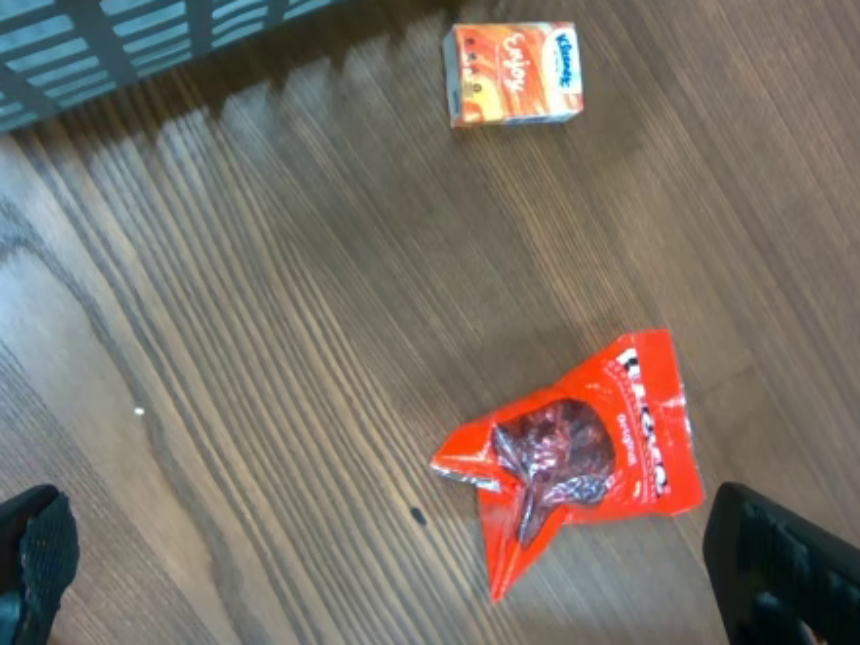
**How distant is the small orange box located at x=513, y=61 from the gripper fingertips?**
Roughly 306 millimetres.

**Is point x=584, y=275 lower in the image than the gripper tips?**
No.

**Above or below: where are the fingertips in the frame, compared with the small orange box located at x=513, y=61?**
Below.

